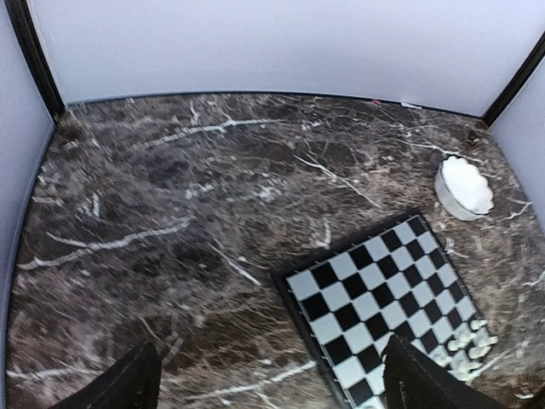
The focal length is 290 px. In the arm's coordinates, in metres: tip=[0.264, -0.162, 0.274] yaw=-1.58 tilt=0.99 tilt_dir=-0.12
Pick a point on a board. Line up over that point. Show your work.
Board: at (375, 290)
Spot straight below the gripper: (236, 368)
Gap right in the picture ~ 0.184 m
Gap up in the picture ~ 0.094 m
Picture right, in the arm's axes = (cos(yaw), sin(yaw)) = (cos(-1.58), sin(-1.58)) = (-0.009, -1.000)
Picture up, in the arm's axes = (-sin(yaw), cos(yaw)) = (1.000, -0.009)
Move = gap right * picture right + gap up * picture up = 0.184 * (-0.009, -1.000) + 0.094 * (1.000, -0.009) = (0.092, -0.185) m
Target = tip + move = (0.264, -0.162) + (0.092, -0.185) = (0.356, -0.347) m
Length of the move = sqrt(0.092**2 + (-0.185)**2) = 0.207 m
Lined up already (within 0.02 m)? 0.207 >= 0.02, so no
